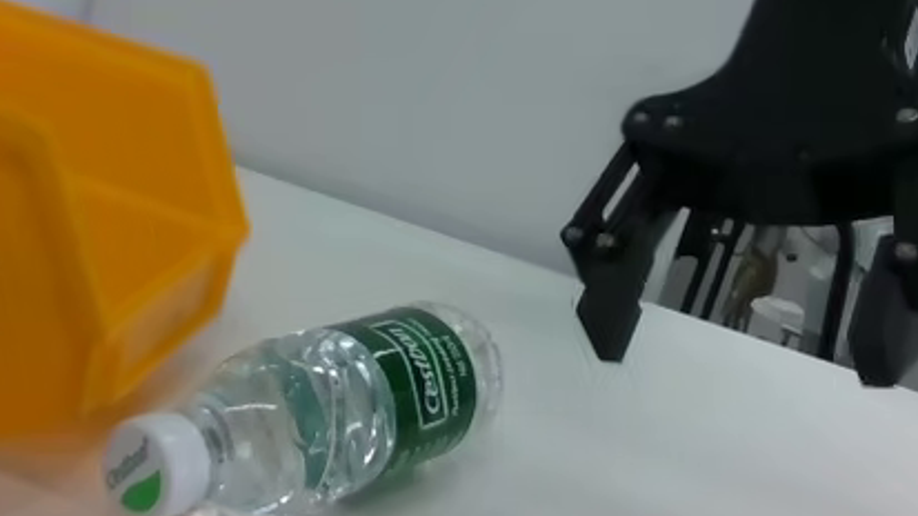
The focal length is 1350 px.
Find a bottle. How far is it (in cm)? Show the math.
Position in the image: (312, 412)
Endpoints: (269, 341), (336, 498)
Size in pixels = sqrt((336 - 269)^2 + (498 - 341)^2) = 171 px
True size: about 5.8 cm
Depth = focal length * true size / size in pixels = 1350 * 5.8 / 171 = 45.8 cm
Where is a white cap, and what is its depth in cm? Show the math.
Position in the image: (154, 457)
Endpoints: (103, 468), (210, 468)
Size in pixels = 210 - 103 = 107 px
True size: about 3.4 cm
Depth = focal length * true size / size in pixels = 1350 * 3.4 / 107 = 42.9 cm
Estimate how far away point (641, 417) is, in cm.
64.0
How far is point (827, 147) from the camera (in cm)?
37.6
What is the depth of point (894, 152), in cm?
36.9
